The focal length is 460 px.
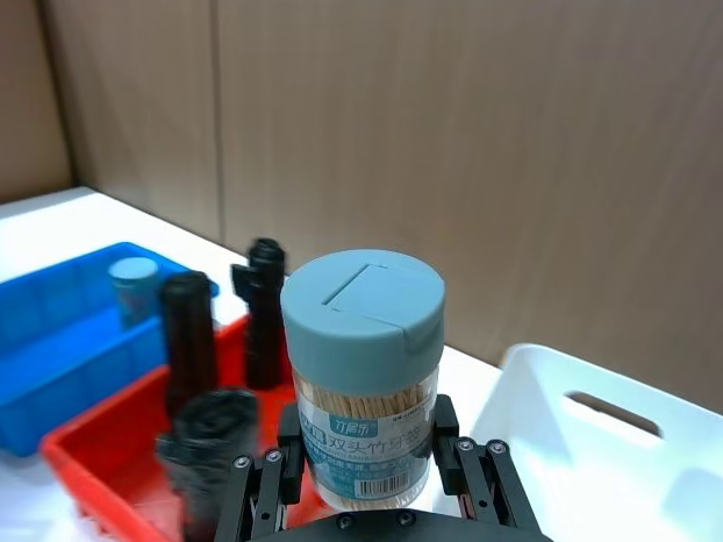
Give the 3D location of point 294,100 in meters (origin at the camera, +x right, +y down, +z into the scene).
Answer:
(-0.085, -0.215, 0.576)

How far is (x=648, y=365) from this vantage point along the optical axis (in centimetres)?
47.1

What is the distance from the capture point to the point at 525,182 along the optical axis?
0.467 m

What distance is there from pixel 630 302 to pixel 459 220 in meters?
0.192

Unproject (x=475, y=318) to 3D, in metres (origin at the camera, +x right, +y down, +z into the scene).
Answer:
(0.139, 0.057, 0.558)

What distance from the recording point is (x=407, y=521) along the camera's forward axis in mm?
108

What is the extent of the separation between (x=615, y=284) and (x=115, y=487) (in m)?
0.491

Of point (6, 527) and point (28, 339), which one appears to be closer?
point (6, 527)

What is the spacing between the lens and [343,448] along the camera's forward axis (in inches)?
4.96

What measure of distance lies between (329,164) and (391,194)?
0.093 meters

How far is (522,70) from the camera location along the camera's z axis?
0.430 metres

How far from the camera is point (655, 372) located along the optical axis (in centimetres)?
47.0

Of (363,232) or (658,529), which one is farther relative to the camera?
(363,232)

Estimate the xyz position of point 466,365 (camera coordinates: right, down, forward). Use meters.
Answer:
(0.128, 0.116, 0.560)

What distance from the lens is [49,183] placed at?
2.793 feet

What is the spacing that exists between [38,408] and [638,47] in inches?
22.74

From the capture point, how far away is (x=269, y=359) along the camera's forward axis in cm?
46.3

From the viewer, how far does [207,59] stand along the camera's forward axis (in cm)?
62.1

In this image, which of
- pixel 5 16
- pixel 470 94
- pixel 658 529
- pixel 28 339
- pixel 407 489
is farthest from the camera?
pixel 5 16

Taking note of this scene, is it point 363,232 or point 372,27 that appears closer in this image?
point 372,27

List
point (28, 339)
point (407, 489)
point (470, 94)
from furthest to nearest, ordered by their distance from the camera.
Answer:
point (28, 339)
point (470, 94)
point (407, 489)

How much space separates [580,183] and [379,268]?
379mm

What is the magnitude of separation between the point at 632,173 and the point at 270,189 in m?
0.446
